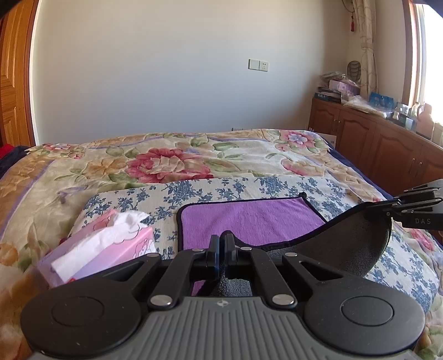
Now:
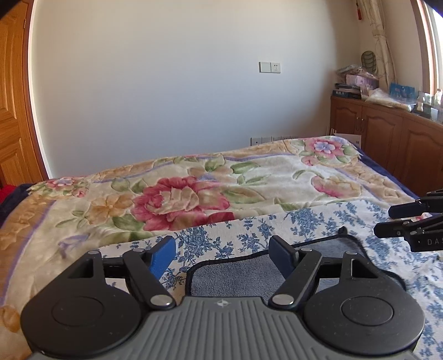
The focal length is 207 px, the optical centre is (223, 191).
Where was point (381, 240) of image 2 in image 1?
[336, 206]
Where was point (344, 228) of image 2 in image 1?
[303, 193]
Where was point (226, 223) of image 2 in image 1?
[207, 180]
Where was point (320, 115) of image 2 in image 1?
[300, 114]
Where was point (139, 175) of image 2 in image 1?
[132, 144]
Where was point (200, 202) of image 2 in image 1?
[185, 167]
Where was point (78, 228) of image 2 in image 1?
[76, 182]
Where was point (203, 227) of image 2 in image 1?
[189, 181]
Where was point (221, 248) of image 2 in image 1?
[202, 196]
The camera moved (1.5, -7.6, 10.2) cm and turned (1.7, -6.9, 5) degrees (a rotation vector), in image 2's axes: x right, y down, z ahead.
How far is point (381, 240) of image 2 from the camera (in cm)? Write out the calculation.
Match in image 1: (336, 206)
Lens distortion: too large to triangulate
Depth by eye ≈ 31.5 cm
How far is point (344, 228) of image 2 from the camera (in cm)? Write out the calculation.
Match in image 1: (303, 193)
Lens distortion: too large to triangulate
Depth by eye ≈ 35.9 cm
